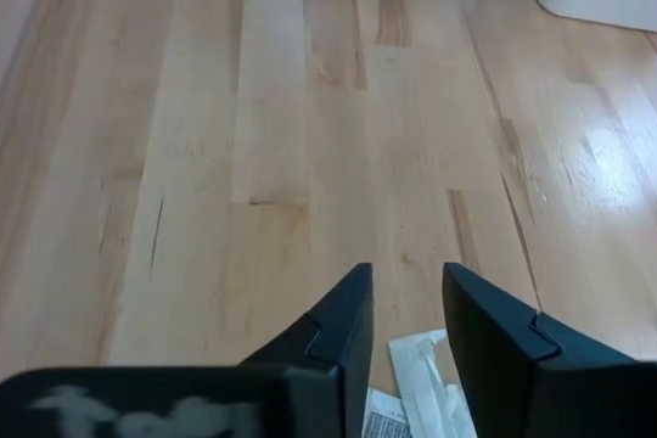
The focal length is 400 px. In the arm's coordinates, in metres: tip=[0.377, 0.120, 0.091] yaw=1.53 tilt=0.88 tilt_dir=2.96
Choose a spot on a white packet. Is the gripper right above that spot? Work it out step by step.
White packet: pixel (424, 366)
Spot straight below the gripper: (366, 352)
Offset right in the image ≈ 0.029 m
Offset up in the image ≈ -0.006 m
Image right, in the arm's axes = (cos(yaw), sin(yaw)) = (cos(1.53), sin(1.53)) = (0.041, 0.999)
Image up, in the arm's axes = (-sin(yaw), cos(yaw)) = (-0.999, 0.041)
Move = offset right × image right + offset up × image up = 0.029 × (0.041, 0.999) + (-0.006) × (-0.999, 0.041) = (0.007, 0.029) m
New position = tip + move = (0.377, 0.120) + (0.007, 0.029) = (0.384, 0.149) m
Length of the move = √(0.007² + 0.029²) = 0.030 m
Lined up (within 0.02 m)? 0.030 ≥ 0.02, so no
